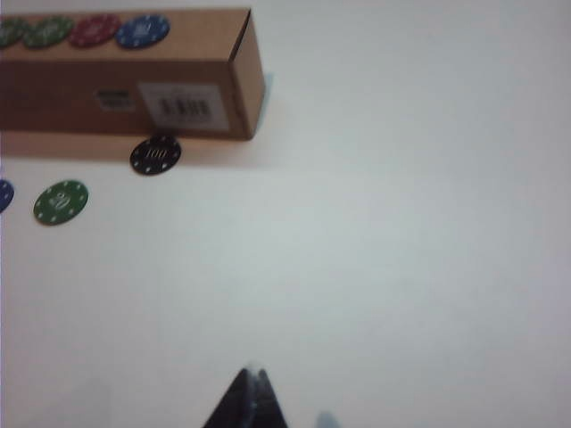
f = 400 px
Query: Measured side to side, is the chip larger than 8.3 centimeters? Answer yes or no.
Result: No
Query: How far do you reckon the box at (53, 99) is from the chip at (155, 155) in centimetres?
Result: 9 centimeters
